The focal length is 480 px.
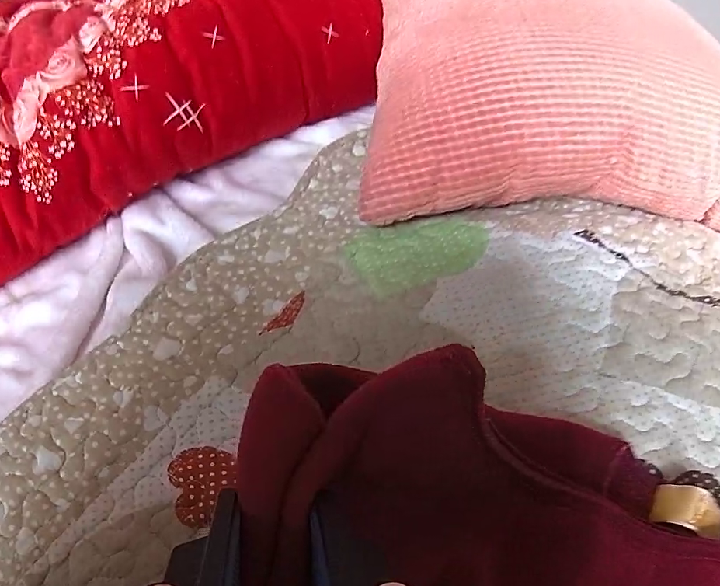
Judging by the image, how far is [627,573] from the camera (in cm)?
13.6

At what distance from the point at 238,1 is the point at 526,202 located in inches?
12.46

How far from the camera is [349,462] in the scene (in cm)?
11.8

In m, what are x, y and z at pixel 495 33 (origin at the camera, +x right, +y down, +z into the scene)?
(0.097, -0.176, 0.279)

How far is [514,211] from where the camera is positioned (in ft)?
1.06

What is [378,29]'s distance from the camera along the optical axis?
457mm

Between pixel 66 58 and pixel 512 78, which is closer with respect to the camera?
pixel 512 78

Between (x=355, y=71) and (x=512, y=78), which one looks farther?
(x=355, y=71)

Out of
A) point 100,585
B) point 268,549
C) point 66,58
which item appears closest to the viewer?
point 268,549

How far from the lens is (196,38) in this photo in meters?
0.36

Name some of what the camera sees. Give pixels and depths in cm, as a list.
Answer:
- pale pink fleece blanket (13, 360): 27.9 cm
- red flowered bolster (44, 142): 29.7 cm
- pink ribbed pillow (557, 88): 26.3 cm

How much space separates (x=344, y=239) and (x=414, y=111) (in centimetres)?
9.8

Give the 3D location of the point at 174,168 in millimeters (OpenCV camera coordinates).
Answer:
(-158, -116, 393)

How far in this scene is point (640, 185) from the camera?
0.948ft

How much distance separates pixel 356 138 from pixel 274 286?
18.4cm

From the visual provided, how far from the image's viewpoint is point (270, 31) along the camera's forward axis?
0.40m

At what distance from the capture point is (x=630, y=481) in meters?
0.17

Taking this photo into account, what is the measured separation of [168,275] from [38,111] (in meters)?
0.18
